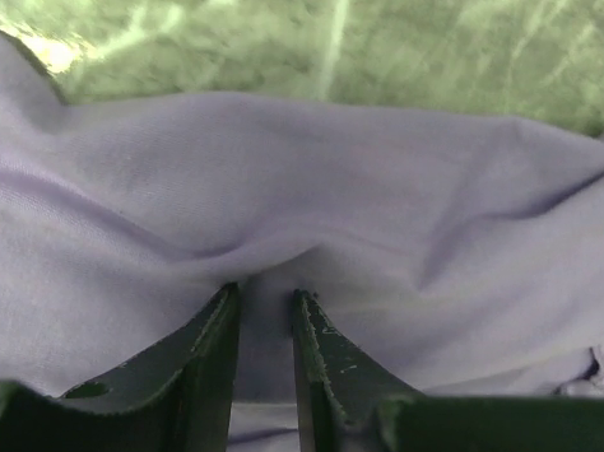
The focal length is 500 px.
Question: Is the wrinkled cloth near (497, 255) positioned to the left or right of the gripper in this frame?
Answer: Right

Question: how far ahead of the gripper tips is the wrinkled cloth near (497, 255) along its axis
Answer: Roughly 17 millimetres

